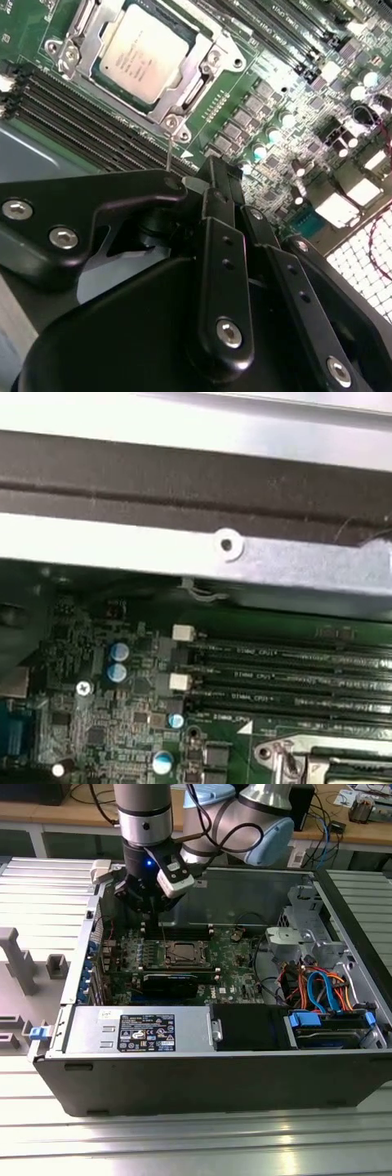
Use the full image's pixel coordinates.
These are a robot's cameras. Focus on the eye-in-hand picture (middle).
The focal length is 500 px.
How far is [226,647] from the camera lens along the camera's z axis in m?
0.218

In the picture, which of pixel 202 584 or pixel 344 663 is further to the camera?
pixel 344 663

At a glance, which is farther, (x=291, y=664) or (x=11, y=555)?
(x=291, y=664)

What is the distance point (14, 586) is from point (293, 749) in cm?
13.9

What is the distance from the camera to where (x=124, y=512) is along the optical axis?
75mm

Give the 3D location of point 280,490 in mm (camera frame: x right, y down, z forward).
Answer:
(12, -14, 74)

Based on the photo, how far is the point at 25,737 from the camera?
0.212 metres

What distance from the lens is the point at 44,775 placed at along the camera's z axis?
207mm

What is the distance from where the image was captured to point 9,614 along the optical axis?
0.139 meters

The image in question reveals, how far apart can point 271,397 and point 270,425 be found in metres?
0.014

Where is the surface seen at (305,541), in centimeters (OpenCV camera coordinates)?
(1.6, -0.7, 7.5)

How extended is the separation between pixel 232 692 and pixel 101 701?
5.8cm

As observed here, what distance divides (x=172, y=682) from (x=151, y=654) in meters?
0.023

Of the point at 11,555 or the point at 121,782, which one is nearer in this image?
the point at 11,555

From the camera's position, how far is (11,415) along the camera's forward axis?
0.256 metres

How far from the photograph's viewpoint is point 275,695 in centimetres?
21.7

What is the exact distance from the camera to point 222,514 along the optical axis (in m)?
0.075
